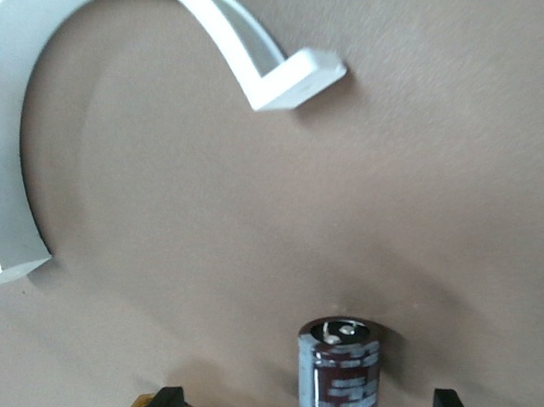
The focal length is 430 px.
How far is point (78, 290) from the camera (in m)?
0.213
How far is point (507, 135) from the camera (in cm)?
13.3
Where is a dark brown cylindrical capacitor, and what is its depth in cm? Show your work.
Position in the image: (339, 346)
Edge pixels: (299, 389), (377, 393)
Span in the image = √((377 − 299)² + (393 − 389)²) = 78 px
True span ≈ 2.8 cm
Depth = focal length × true span ÷ span in the image = 430 × 2.8 ÷ 78 = 15.4 cm
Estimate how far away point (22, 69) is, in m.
0.185
